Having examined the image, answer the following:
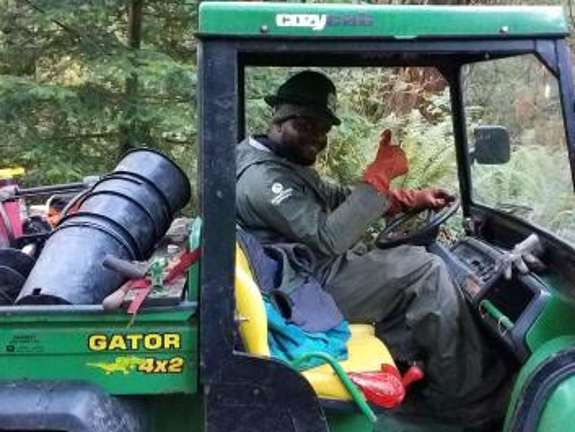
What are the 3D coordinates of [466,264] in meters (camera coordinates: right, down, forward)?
(0.85, 0.23, 3.84)

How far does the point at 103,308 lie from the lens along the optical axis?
2.58 metres

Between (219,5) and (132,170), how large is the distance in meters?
0.97

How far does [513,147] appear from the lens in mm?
3535

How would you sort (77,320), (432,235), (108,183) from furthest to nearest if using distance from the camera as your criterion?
(432,235) → (108,183) → (77,320)

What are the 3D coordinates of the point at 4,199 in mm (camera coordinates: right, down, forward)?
(-1274, -73, 3713)

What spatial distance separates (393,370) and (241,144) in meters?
1.29

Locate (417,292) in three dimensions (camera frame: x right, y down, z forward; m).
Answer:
(0.58, 0.34, 3.63)

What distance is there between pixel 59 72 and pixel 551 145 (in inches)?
161

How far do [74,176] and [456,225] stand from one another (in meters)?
2.57

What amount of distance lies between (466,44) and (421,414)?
1.90 meters

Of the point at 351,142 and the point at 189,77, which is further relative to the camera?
the point at 351,142

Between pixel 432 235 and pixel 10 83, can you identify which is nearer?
pixel 432 235

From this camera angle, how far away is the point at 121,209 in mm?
3101

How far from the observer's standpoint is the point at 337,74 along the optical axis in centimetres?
728

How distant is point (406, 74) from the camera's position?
672 centimetres

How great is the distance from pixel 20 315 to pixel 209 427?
70cm

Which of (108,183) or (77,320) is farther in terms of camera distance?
(108,183)

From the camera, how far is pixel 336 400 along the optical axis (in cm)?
281

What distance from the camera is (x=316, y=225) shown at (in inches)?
135

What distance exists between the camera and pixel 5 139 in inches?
224

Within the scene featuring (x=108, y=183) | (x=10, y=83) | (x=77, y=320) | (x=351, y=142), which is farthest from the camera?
(x=351, y=142)

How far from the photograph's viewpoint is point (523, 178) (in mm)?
3537
